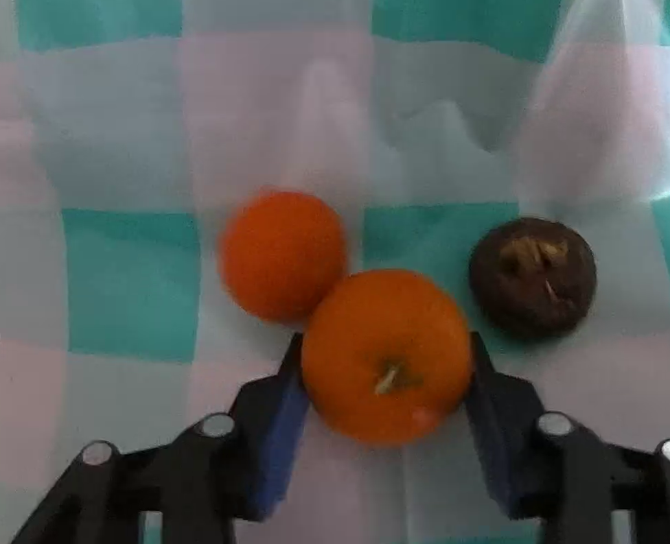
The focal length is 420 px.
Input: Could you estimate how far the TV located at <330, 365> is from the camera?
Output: I can't tell, because I don't see any TV.
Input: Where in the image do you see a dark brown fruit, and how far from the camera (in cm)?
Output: <533, 276>, 11.6 cm
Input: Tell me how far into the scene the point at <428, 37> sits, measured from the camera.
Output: 10.5 cm from the camera.
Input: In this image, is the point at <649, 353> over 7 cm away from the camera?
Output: yes
